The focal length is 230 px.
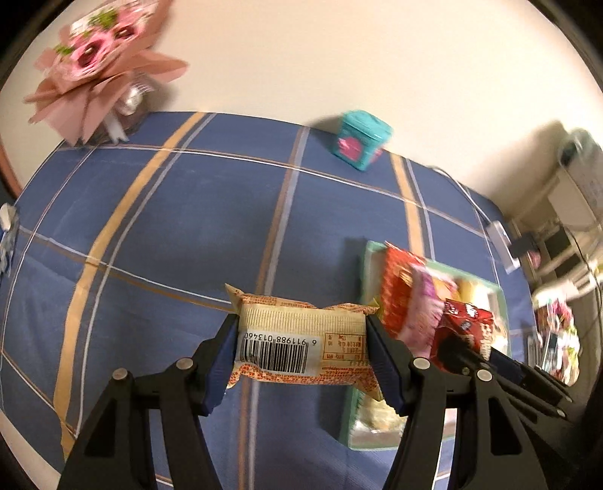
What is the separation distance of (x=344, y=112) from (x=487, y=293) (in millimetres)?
445

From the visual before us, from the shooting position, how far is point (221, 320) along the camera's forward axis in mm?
217

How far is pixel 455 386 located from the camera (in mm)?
61

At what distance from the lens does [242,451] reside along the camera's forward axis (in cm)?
15.7

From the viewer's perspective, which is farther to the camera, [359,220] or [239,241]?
[359,220]

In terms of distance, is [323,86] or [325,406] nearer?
[325,406]

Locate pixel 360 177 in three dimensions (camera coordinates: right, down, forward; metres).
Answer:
(0.102, -0.137, 0.368)

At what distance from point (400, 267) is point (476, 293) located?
200 millimetres

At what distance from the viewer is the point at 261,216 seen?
11.29 inches

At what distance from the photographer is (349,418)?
19.1cm

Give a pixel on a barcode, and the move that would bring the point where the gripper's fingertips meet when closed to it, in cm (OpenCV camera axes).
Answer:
[298,339], offset (-0.1, 0.2, -3.0)

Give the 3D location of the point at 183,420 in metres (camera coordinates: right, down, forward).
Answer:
(-0.032, 0.044, 0.046)

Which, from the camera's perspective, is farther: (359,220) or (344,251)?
(359,220)

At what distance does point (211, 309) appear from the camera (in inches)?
8.65

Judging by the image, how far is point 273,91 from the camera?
0.363 metres

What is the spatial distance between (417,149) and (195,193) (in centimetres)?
46.6

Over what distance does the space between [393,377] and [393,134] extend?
0.497 metres

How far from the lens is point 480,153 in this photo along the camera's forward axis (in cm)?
40.0
